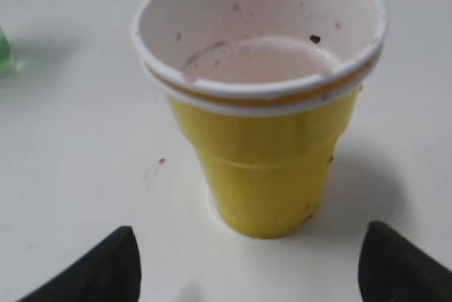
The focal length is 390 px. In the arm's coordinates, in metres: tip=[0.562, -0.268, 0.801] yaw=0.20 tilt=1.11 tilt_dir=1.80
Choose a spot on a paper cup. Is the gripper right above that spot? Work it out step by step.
Paper cup: pixel (260, 118)
Where the gripper would land: (256, 297)
Gap right in the image ~ 0.005 m
Gap up in the image ~ 0.016 m
Image right, in the arm's axes = (cos(yaw), sin(yaw)) = (cos(0.20), sin(0.20)) = (0.980, 0.199)
Image up, in the arm's axes = (-sin(yaw), cos(yaw)) = (-0.199, 0.980)
Move = gap right * image right + gap up * image up = 0.005 * (0.980, 0.199) + 0.016 * (-0.199, 0.980) = (0.002, 0.017) m
Target = tip + move = (0.562, -0.268) + (0.002, 0.017) = (0.564, -0.251) m
Length of the move = sqrt(0.002**2 + 0.017**2) = 0.017 m
Lined up (within 0.02 m)? 0.017 < 0.02, so yes
